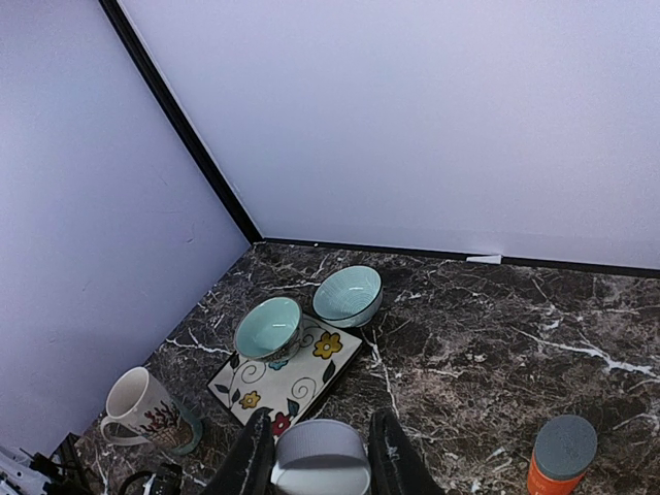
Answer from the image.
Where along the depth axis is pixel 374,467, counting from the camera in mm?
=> 76 mm
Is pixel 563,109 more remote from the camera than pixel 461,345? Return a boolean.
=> False
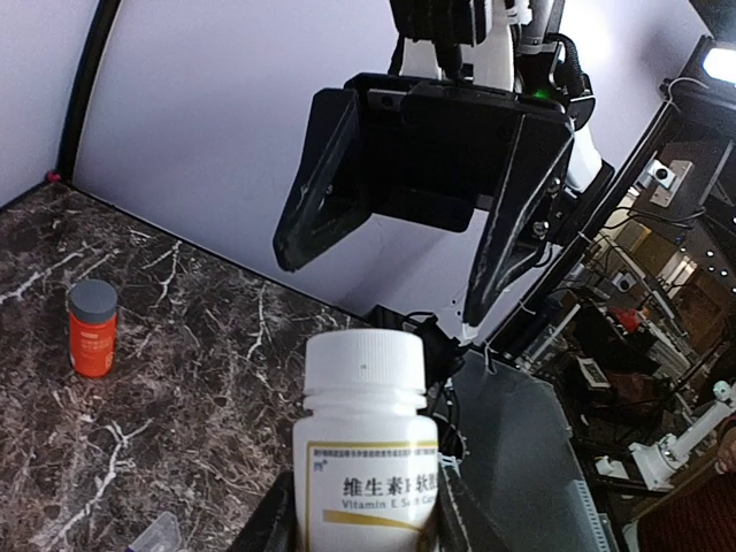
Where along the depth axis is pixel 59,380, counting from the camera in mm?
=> 345 mm
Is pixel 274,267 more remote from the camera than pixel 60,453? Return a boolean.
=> True
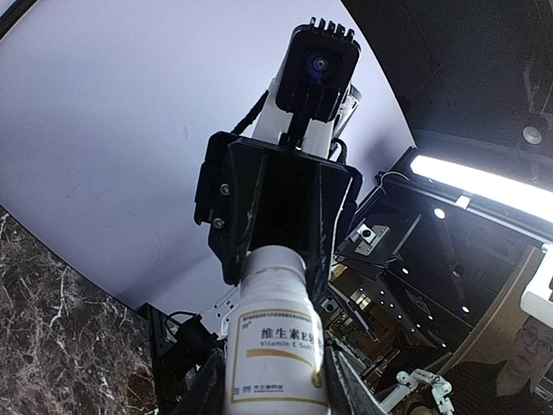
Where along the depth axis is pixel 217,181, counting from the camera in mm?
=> 178 mm
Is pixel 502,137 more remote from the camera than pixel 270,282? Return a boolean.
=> True
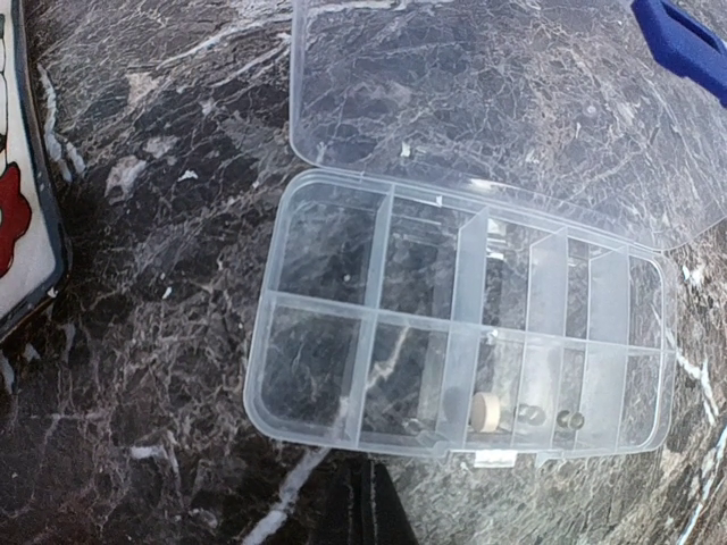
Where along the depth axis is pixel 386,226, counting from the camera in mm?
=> 107 mm
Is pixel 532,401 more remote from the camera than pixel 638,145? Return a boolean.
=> False
